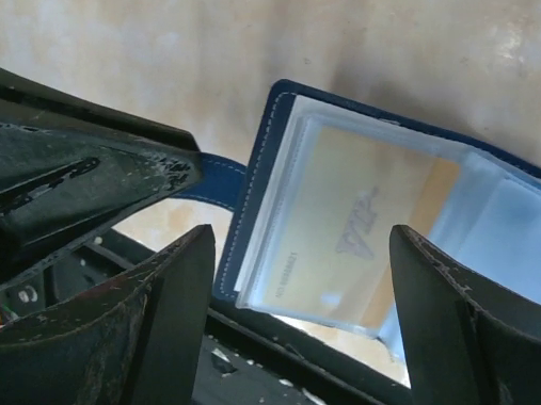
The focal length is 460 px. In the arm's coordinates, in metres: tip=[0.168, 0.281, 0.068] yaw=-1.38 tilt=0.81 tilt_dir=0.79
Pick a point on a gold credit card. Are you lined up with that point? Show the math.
Gold credit card: pixel (375, 184)
Going straight down, the gripper lands at: (336, 213)
Offset right in the picture ~ 0.012 m
Offset up in the picture ~ 0.012 m
Picture right, in the arm's axes = (cos(yaw), sin(yaw)) = (cos(-1.38), sin(-1.38)) = (0.190, -0.982)
Picture up, in the arm's axes = (-sin(yaw), cos(yaw)) = (0.982, 0.190)
Move = offset right * picture right + offset up * picture up = 0.012 * (0.190, -0.982) + 0.012 * (0.982, 0.190) = (0.014, -0.010) m
Goal = tip + move = (0.168, 0.281) + (0.014, -0.010) = (0.182, 0.271) m
Length of the move = sqrt(0.014**2 + (-0.010)**2) = 0.017 m
Lined up (within 0.02 m)? 0.017 < 0.02, so yes
